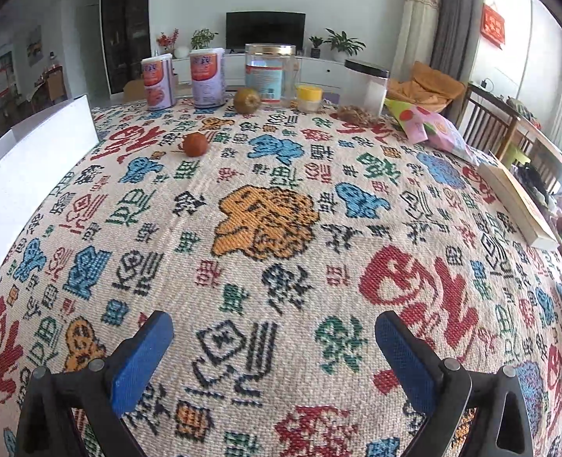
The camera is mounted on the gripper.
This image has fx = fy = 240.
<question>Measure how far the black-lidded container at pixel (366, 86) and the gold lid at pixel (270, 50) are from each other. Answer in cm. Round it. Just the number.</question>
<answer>18</answer>
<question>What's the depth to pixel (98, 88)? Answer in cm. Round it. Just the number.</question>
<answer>229</answer>
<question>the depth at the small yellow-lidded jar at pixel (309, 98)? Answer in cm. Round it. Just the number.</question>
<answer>39</answer>
